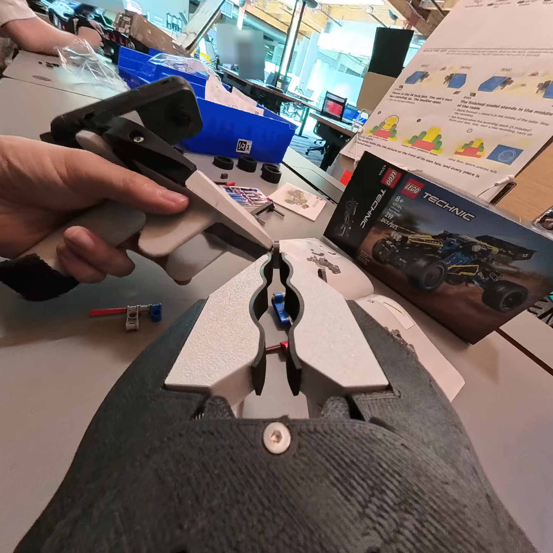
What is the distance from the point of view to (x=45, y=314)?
0.17 metres

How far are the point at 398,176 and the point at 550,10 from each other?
36.7 centimetres

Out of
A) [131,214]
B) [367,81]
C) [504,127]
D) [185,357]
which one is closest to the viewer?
[185,357]

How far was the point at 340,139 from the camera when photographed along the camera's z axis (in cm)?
211.1

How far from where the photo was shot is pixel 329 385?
6.5 cm

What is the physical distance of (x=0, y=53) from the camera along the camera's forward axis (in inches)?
26.52

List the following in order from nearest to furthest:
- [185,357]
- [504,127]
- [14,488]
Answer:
1. [185,357]
2. [14,488]
3. [504,127]

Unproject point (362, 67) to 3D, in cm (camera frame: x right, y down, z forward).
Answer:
(181.4, -442.4, 491.1)

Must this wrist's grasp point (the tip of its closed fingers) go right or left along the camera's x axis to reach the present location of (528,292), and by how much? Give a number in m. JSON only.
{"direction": "right", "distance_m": 0.270}

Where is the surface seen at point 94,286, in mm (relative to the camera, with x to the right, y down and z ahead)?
(-154, 8, 197)

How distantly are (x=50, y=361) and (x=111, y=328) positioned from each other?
3.7 cm

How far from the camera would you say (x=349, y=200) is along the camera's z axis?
353 millimetres

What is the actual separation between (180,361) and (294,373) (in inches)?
1.38

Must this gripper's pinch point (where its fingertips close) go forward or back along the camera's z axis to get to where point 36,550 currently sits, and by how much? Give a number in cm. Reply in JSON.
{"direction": "back", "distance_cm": 11.4}

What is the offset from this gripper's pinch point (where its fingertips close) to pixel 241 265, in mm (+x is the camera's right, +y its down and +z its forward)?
(-42, 2, 126)

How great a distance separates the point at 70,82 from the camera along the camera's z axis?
2.059ft

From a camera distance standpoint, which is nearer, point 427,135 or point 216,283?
point 216,283

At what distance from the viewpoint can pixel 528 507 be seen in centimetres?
17.3

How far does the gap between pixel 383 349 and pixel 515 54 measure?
0.56 m

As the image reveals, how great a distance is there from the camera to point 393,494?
1.66 inches

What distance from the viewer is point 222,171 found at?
49.1cm

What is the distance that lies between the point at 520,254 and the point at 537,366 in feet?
0.62

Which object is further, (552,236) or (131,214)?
(552,236)

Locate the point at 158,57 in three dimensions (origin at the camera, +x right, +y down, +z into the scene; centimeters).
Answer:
(-38.4, -71.1, 75.4)

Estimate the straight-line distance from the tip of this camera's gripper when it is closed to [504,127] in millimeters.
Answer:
431

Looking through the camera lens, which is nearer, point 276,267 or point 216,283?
point 276,267

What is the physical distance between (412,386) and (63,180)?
190 mm
